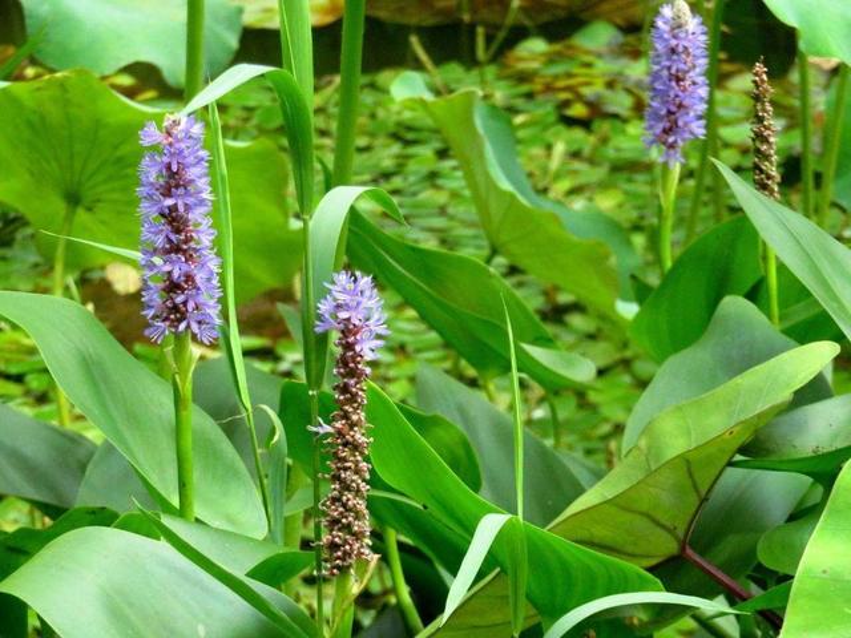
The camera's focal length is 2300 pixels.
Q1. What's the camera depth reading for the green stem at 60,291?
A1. Approximately 1.45m.

